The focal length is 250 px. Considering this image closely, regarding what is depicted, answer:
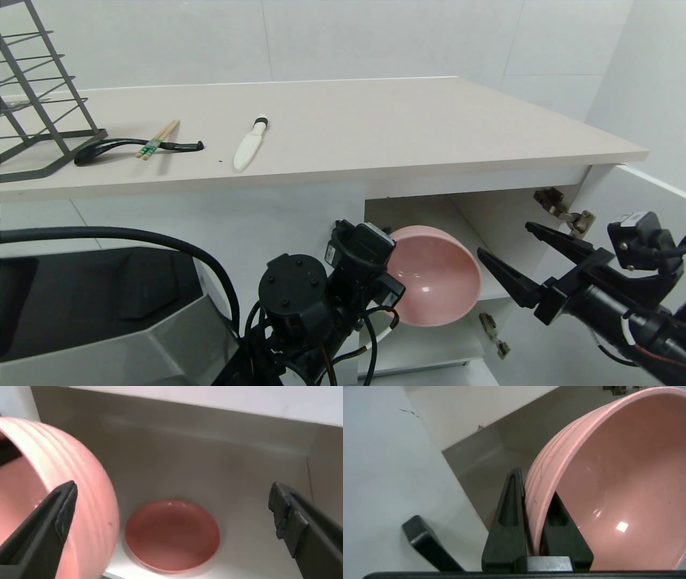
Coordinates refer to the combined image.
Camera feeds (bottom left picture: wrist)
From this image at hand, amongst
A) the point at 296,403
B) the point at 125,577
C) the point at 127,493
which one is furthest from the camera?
the point at 127,493

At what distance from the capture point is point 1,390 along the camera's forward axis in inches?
8.27

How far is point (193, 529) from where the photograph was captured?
442mm

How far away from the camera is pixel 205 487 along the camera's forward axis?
53.4 cm

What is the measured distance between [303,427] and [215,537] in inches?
14.62

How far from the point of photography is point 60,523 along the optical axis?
3.82 inches

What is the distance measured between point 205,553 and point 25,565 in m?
0.35

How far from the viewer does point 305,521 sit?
0.312 feet

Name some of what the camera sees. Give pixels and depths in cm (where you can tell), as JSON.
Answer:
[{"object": "pink plate", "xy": [172, 535], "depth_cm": 42.7}, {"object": "bowl", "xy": [87, 499]}]

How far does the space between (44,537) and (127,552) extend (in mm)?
338

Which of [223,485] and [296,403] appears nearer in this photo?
[296,403]

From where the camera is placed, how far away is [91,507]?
16.6 cm

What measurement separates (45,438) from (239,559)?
0.33m

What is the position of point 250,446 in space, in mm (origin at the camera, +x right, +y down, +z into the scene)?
(190, -87, 630)

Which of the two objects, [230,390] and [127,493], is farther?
[127,493]

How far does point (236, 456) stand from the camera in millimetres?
608

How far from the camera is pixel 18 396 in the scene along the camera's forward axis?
213 mm

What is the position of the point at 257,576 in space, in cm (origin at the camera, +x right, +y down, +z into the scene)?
(12.7, 13.9, 37.3)
